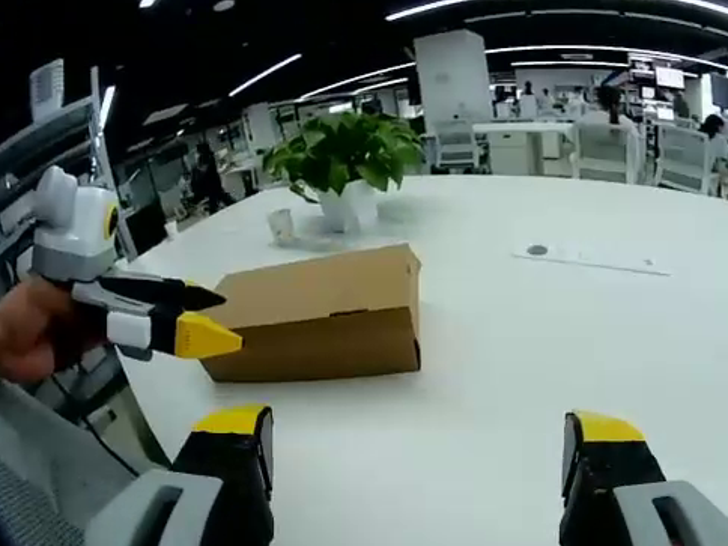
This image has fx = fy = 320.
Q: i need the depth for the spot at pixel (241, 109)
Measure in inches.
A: 210.7 in.
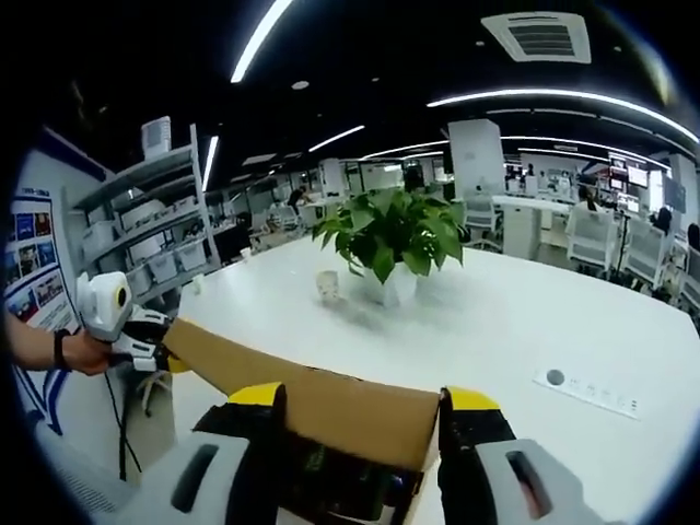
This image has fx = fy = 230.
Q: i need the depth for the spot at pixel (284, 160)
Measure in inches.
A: 210.1 in.
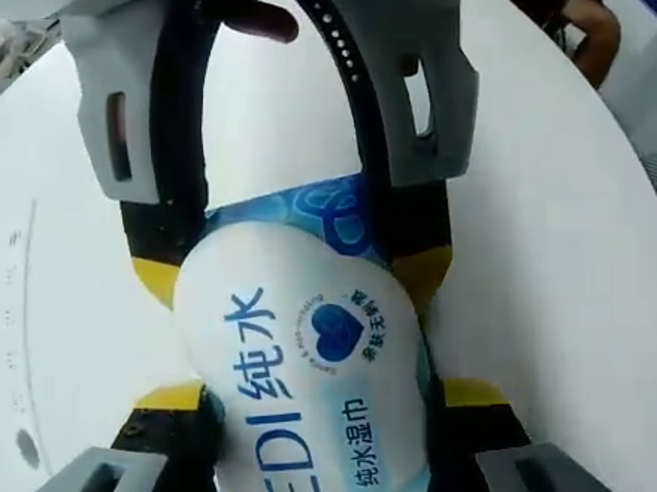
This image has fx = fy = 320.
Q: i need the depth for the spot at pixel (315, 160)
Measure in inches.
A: 7.5 in.
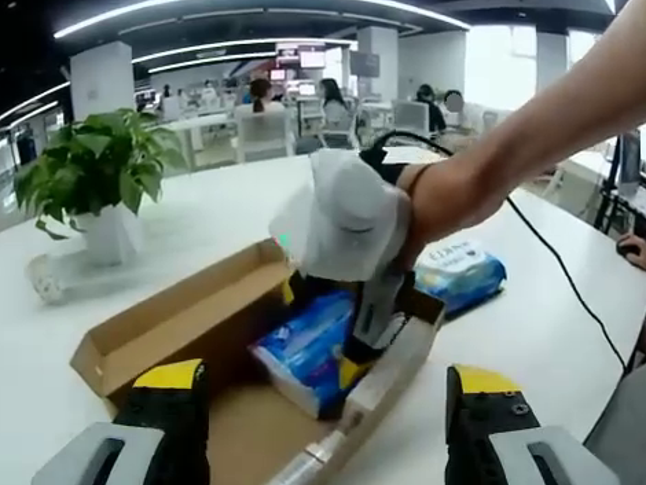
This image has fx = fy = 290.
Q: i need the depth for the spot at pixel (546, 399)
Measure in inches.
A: 8.9 in.
